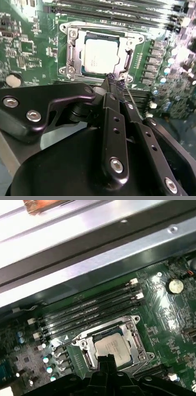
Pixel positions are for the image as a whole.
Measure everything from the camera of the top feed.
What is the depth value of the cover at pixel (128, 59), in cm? 20.7 cm
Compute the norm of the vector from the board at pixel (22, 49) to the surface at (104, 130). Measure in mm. 177 mm
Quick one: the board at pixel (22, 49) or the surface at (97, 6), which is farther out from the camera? the board at pixel (22, 49)
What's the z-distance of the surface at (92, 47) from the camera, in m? 0.195 m
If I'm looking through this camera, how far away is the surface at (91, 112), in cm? 11.1 cm
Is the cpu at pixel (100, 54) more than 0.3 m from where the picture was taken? no
